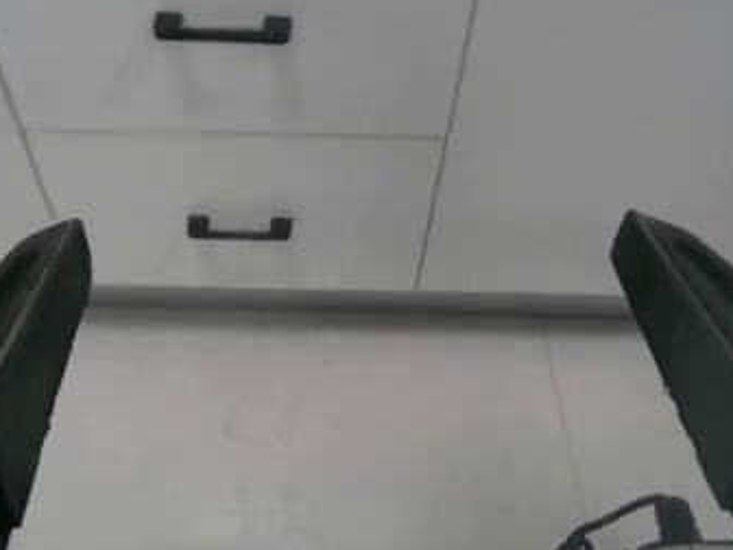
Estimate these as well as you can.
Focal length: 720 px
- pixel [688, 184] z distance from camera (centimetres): 67.0
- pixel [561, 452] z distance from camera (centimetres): 79.0
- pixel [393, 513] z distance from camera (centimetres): 72.6
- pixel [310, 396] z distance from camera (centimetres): 79.3
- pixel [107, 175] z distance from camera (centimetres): 61.9
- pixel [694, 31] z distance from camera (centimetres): 55.0
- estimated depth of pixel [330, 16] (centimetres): 51.8
